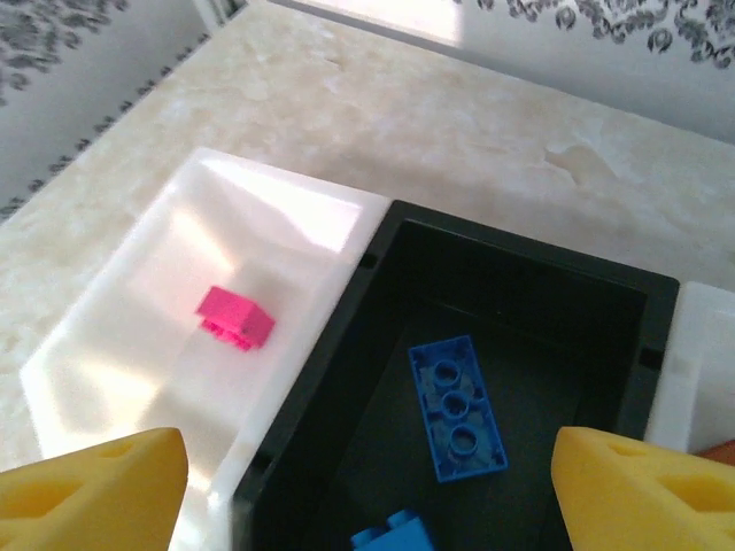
After a quarter turn to the left, which edge would the black tray at column 567, row 326 be closer to, the bottom or top?
A: top
B: bottom
A
To guard the blue lego at column 465, row 444 against a sideways collision with the pink lego at column 236, row 320, on which side of the blue lego at column 465, row 444 should a bumper go, right or left?
A: right
B: left
B
Reading the image from its top edge downward, does the pink lego at column 236, row 320 come after the blue lego at column 465, row 444?
A: no
B: yes
A
Reading the camera's view from left to right, is the gripper reached after the blue lego at column 465, row 444?
A: no
B: yes
A
